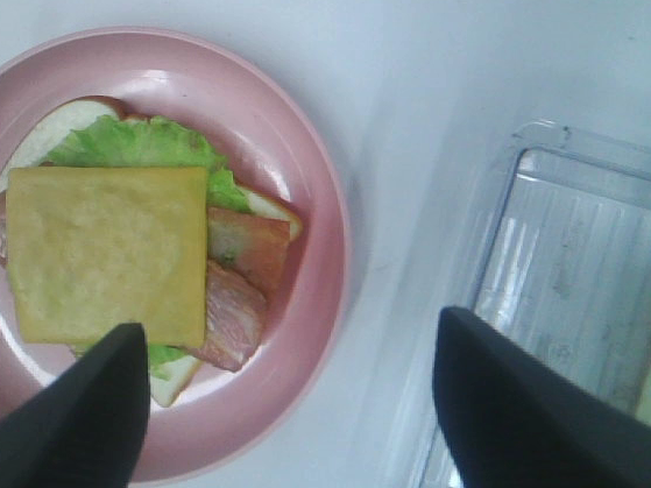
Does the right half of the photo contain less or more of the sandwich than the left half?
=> Less
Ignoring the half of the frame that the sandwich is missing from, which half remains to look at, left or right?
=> Left
